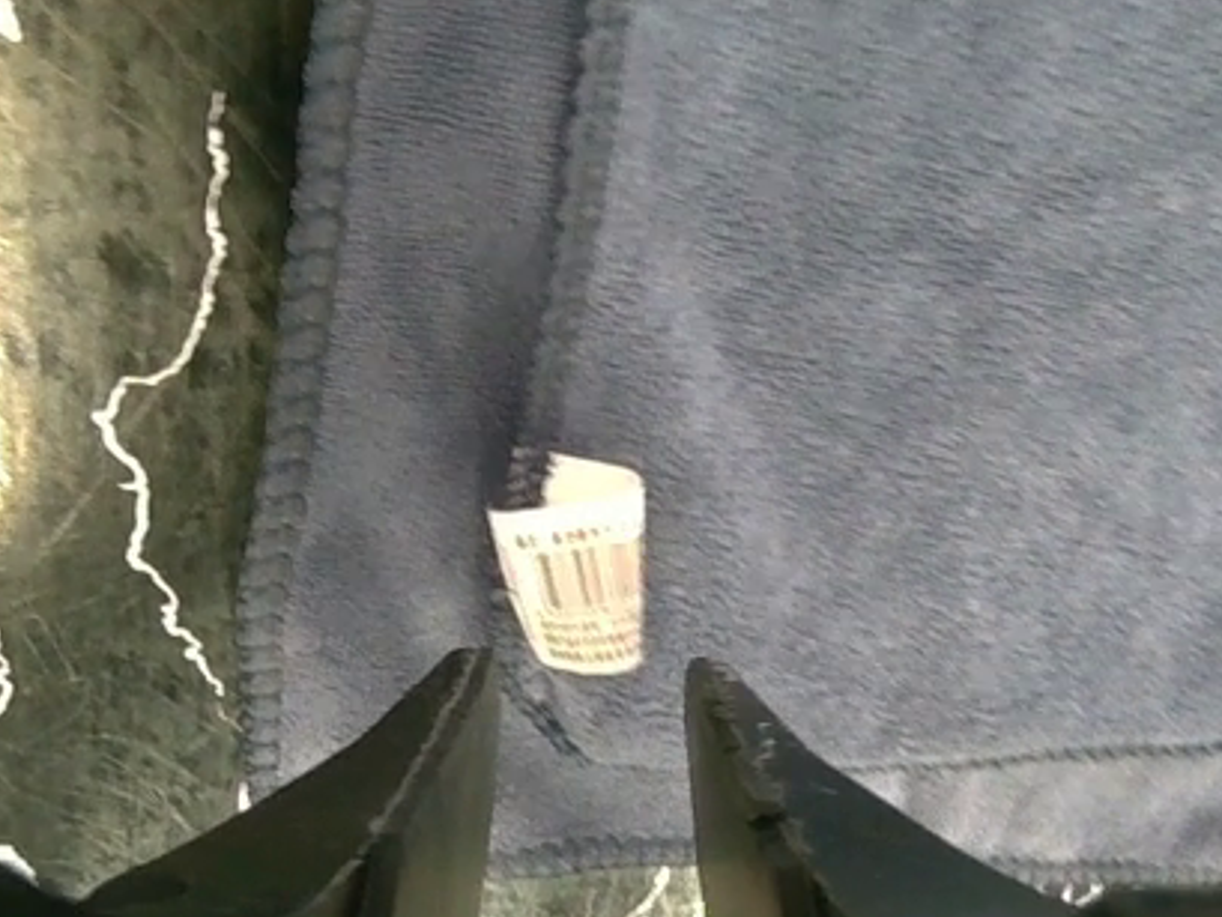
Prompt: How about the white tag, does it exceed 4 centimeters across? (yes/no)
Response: no

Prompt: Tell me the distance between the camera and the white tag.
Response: approx. 14.8 centimeters

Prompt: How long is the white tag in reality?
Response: approx. 2.8 centimeters

